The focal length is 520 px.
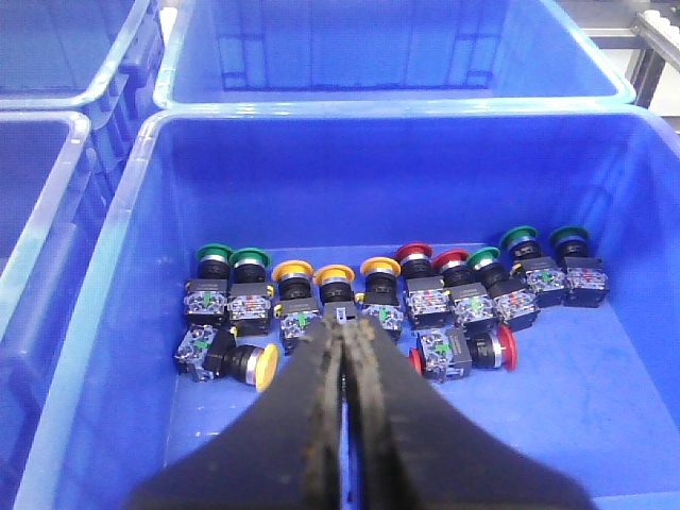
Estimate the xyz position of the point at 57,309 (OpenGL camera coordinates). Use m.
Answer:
(-0.176, -0.048, -0.329)

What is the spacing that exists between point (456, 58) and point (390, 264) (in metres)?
0.380

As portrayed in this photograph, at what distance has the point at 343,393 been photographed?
11.6cm

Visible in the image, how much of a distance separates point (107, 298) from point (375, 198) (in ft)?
0.862

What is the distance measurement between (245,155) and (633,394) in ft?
1.231

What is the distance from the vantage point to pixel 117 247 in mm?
316

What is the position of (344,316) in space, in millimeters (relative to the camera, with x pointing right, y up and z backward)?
(3, -70, -438)

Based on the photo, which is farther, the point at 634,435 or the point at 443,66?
the point at 443,66

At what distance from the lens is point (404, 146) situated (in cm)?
45.0

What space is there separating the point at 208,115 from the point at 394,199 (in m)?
0.182

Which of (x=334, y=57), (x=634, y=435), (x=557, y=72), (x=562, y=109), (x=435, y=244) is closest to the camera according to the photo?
(x=634, y=435)

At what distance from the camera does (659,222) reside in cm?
43.3

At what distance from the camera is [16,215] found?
0.462 metres

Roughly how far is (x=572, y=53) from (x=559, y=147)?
0.486 ft

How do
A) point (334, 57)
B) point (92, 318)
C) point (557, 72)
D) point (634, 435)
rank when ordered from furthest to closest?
point (334, 57), point (557, 72), point (634, 435), point (92, 318)

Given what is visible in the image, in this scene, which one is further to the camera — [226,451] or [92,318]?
[92,318]

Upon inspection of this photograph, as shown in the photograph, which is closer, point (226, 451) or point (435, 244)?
point (226, 451)

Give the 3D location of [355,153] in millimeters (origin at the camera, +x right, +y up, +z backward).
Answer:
(12, 69, -451)

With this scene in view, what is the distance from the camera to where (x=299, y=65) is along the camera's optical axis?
2.335 feet

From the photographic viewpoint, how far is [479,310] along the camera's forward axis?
456 mm

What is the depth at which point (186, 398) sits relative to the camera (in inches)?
16.12

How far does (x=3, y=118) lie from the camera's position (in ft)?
1.334

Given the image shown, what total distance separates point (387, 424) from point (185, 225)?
0.418 m
